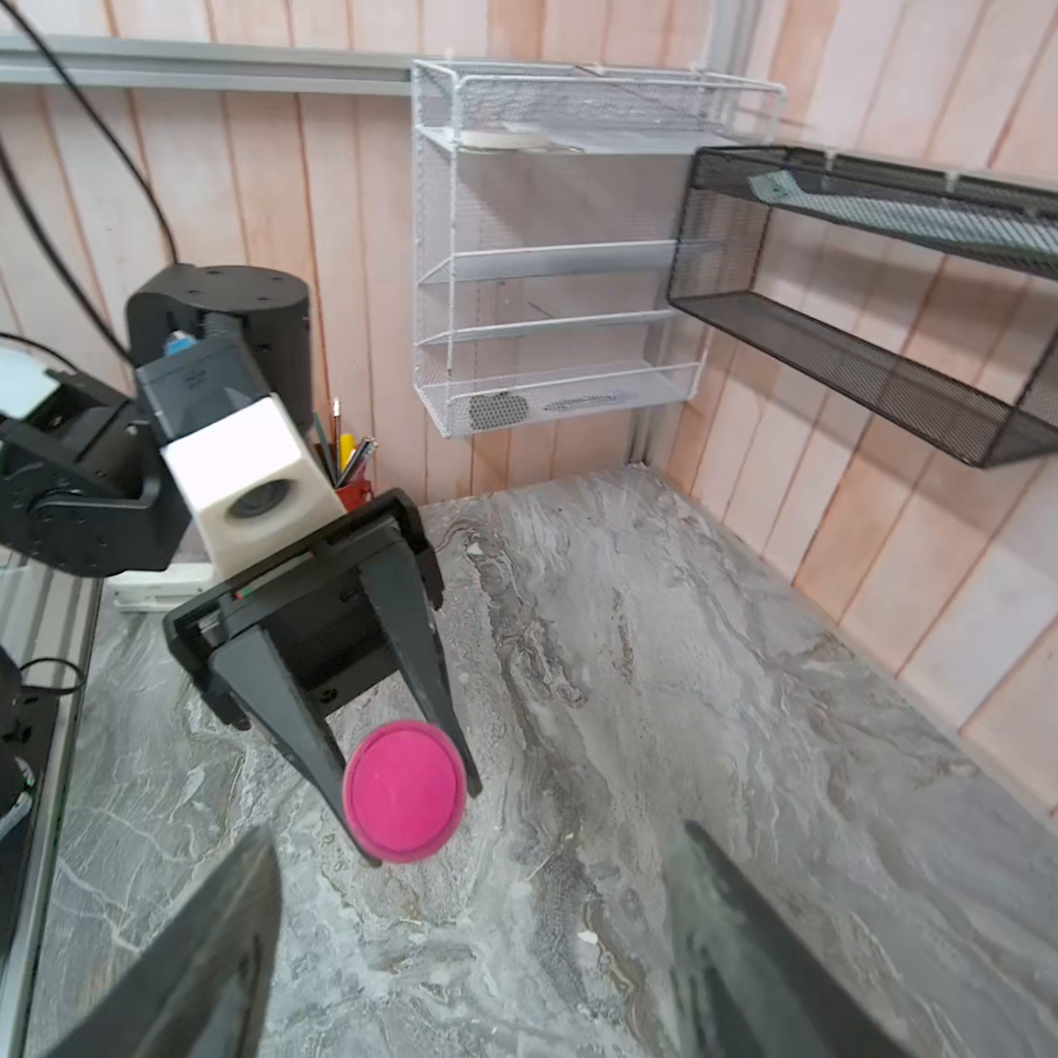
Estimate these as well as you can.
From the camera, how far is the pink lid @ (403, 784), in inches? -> 6.2 in
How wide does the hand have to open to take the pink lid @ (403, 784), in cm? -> 3.2 cm
